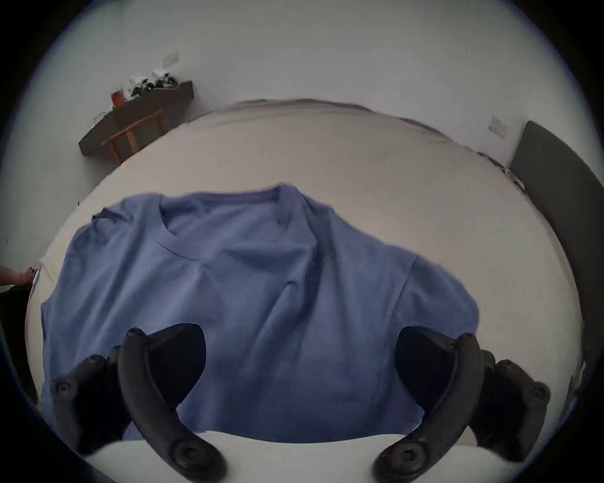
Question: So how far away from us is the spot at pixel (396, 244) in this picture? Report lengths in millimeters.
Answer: 163 millimeters

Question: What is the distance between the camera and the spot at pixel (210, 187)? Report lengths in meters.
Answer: 0.213 meters

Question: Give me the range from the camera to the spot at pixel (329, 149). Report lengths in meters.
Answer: 0.295 meters

